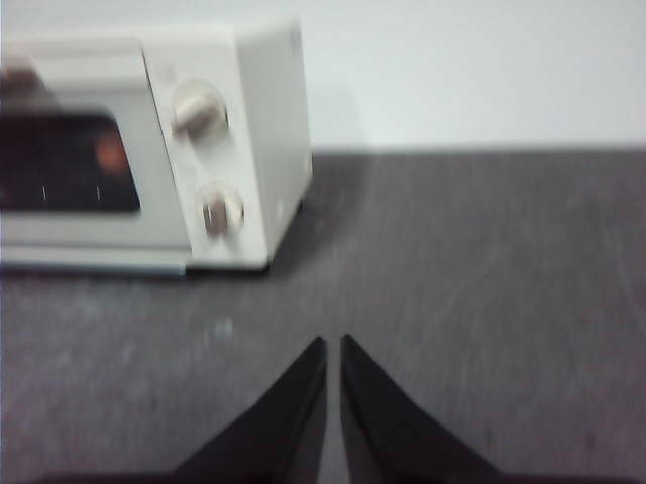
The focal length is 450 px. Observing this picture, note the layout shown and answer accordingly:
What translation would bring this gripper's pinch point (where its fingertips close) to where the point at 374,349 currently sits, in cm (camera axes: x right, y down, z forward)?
(3.0, 4.7, 19.8)

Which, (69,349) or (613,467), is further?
(69,349)

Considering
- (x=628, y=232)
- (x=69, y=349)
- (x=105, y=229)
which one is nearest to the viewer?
(x=69, y=349)

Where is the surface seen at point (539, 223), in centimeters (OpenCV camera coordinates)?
(21.8, -1.8, 47.8)

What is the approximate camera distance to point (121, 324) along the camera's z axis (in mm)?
356

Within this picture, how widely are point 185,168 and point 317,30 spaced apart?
1.340 feet

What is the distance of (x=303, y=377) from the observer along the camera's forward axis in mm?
95

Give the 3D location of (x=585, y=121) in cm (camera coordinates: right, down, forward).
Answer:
(36.8, -17.2, 66.0)

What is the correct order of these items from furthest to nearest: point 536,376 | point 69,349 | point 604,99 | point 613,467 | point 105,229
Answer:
point 604,99 > point 105,229 > point 69,349 > point 536,376 > point 613,467

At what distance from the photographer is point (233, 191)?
0.337 m

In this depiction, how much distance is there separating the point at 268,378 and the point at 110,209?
0.623 ft

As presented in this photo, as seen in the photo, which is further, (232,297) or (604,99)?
(604,99)

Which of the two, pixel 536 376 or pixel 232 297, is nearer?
pixel 536 376

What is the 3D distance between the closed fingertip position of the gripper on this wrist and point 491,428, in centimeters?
18.2

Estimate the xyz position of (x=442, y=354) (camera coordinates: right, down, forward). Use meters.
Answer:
(0.077, 0.079, 0.314)

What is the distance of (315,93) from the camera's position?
689mm

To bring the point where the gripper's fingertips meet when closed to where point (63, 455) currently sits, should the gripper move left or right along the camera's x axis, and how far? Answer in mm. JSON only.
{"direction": "left", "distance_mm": 151}

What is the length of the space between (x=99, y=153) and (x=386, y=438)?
33.8cm

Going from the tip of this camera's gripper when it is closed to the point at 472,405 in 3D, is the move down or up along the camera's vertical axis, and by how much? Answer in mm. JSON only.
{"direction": "down", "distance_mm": 70}

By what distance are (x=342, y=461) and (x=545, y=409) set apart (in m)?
0.124

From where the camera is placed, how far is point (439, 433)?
0.075 m

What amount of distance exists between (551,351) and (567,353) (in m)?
0.010

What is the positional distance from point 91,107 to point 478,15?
511 mm

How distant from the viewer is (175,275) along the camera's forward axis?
16.26 inches

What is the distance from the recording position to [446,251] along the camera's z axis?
434 mm

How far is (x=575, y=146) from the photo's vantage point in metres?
0.680

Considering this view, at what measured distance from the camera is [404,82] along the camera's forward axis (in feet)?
2.182
